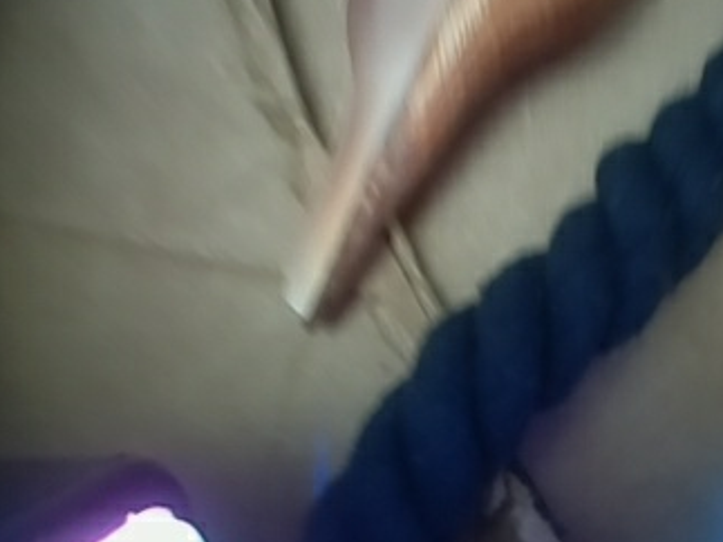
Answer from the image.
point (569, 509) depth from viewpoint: 108 mm
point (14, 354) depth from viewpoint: 122 mm
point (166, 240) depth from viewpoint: 118 mm
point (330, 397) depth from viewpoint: 112 mm
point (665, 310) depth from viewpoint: 108 mm
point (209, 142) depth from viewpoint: 118 mm
